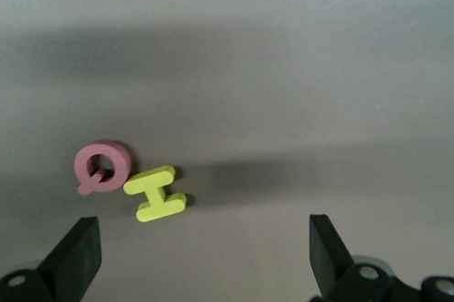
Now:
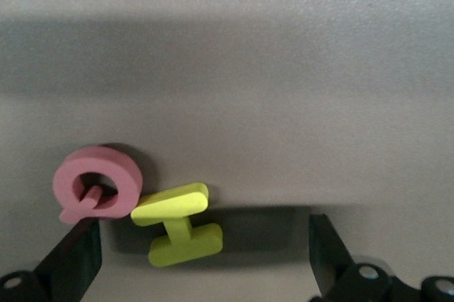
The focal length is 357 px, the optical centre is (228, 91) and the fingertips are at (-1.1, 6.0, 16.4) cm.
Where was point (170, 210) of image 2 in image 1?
[148, 183]
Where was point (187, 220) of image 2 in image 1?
[160, 190]
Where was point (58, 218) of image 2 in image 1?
[77, 191]
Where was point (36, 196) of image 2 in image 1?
[63, 171]
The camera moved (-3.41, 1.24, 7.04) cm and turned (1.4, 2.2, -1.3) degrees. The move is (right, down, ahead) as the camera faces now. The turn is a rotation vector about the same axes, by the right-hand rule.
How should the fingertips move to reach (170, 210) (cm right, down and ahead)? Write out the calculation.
In image 1: (148, 183)
Lens distortion: small
With the camera's turn undone = (148, 183) rotated by (-1.4, -2.2, 1.3) degrees = (131, 191)
Shift in x = 131 - 170 = -39 px
Pixels from centre = 131 - 228 = -97 px
Depth = (focal length * move right - pixels from centre * move ahead) / shift = (357 * (-3.41) - (-97) * 7.04) / (-39) = (-1217.37 - (-682.88)) / (-39) = -534.49 / (-39) = 13.7 cm
Right of the camera = (x - centre x) * depth / focal length = (170 - 228) * 13.7 / 357 = -2.2 cm
Down from the camera = (y - centre y) * depth / focal length = (210 - 91) * 13.7 / 357 = 4.6 cm
From the fingertips = (right, down, depth) - fingertips = (-2.2, 4.6, 13.7) - (-1.1, 6.0, 16.4) = (-1.1, -1.4, -2.7) cm
Between the fingers? maybe
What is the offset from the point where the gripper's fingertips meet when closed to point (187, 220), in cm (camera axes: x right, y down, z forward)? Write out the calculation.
In image 1: (160, 190)
Lens distortion: small
With the camera's turn undone = (160, 190) rotated by (-1.4, -2.2, 1.3) degrees = (143, 199)
Shift in x = 143 - 187 = -44 px
Pixels from centre = 143 - 228 = -85 px
Depth = (focal length * move right - pixels from centre * move ahead) / shift = (357 * (-3.41) - (-85) * 7.04) / (-44) = (-1217.37 - (-598.4)) / (-44) = -618.97 / (-44) = 14.1 cm
Right of the camera = (x - centre x) * depth / focal length = (187 - 228) * 14.1 / 357 = -1.6 cm
Down from the camera = (y - centre y) * depth / focal length = (220 - 91) * 14.1 / 357 = 5.1 cm
From the fingertips = (right, down, depth) - fingertips = (-1.6, 5.1, 14.1) - (-1.1, 6.0, 16.4) = (-0.5, -0.9, -2.3) cm
Between the fingers? maybe
